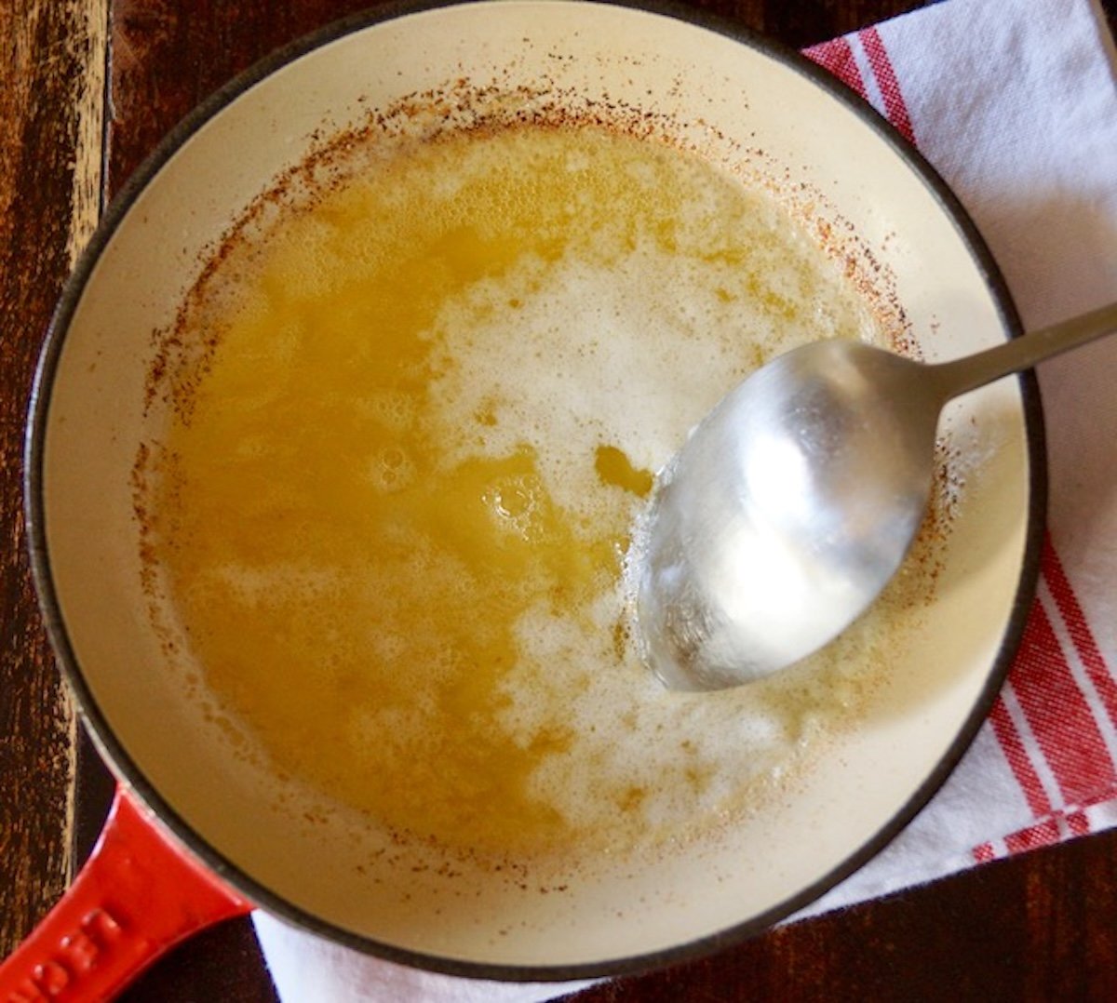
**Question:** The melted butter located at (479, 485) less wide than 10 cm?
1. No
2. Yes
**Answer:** 1

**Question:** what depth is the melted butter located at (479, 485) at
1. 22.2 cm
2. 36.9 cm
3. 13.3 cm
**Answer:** 2

